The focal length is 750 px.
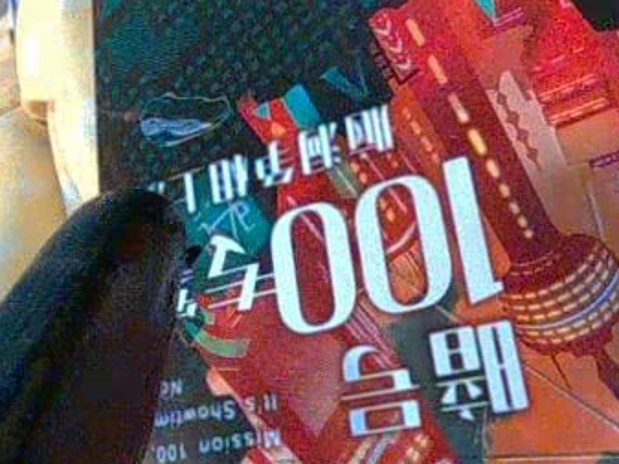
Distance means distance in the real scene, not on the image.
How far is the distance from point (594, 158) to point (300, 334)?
0.201 ft

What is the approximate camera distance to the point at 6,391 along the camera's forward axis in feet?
0.21

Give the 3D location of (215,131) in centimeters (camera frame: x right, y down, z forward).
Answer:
(-2.0, -2.1, 15.8)

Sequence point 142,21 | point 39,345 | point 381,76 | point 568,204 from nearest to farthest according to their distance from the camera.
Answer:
1. point 39,345
2. point 568,204
3. point 381,76
4. point 142,21

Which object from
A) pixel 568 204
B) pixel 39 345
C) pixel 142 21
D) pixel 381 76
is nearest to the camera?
pixel 39 345

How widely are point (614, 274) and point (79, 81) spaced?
152mm

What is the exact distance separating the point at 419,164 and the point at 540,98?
0.94 inches

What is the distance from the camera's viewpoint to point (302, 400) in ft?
0.45

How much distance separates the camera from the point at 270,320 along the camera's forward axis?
144 mm

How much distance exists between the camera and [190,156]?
0.532 feet

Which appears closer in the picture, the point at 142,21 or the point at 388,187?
the point at 388,187

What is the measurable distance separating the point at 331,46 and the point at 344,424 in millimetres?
70

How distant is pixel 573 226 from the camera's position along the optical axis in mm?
112

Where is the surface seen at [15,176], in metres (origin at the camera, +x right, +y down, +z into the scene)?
(-0.085, -0.017, 0.225)

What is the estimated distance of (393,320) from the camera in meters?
0.13

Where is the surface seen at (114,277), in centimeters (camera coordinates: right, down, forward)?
(-2.0, 0.5, 7.8)

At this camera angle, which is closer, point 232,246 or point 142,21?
point 232,246

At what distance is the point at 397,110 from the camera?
0.432ft

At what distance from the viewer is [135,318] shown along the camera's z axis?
0.275 ft

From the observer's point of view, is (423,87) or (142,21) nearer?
(423,87)

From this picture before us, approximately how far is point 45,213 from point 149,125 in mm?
58

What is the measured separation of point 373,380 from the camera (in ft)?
0.42
